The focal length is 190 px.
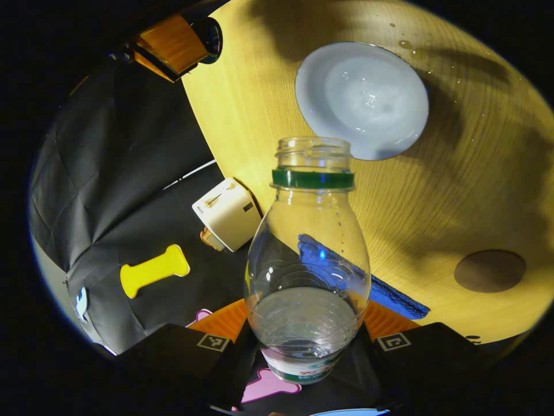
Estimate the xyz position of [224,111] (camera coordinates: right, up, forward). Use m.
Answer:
(-0.109, 0.208, 0.303)

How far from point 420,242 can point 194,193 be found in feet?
2.580

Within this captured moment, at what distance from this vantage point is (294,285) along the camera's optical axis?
7.4cm

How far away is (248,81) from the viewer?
0.605 feet

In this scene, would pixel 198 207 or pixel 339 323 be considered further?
pixel 198 207

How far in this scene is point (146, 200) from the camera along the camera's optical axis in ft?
2.437

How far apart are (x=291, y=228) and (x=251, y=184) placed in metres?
0.395

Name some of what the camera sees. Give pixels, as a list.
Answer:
- table (482, 173)
- teacup (362, 99)

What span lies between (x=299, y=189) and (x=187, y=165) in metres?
0.900

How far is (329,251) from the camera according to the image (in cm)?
7.4

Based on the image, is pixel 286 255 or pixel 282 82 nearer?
pixel 286 255

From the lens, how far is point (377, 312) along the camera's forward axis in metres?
0.085

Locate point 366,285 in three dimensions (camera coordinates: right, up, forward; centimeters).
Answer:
(4.3, -4.4, 7.7)

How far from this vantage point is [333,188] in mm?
74

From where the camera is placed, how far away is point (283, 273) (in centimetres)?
7.6

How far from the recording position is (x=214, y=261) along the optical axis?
530mm

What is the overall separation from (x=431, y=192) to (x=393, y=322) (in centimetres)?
12.8
